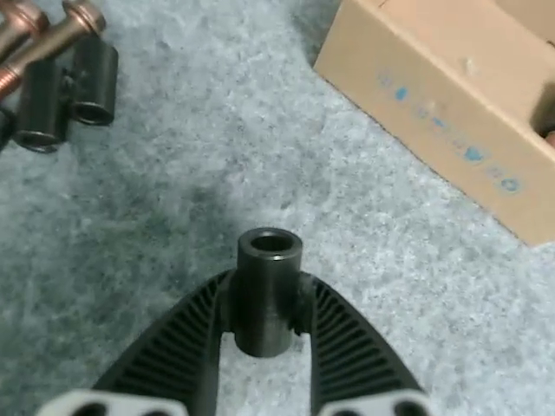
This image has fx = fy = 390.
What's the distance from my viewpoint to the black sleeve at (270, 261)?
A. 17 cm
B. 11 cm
B

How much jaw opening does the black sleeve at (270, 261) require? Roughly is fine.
2 cm

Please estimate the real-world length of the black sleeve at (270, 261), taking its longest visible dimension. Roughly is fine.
4 cm

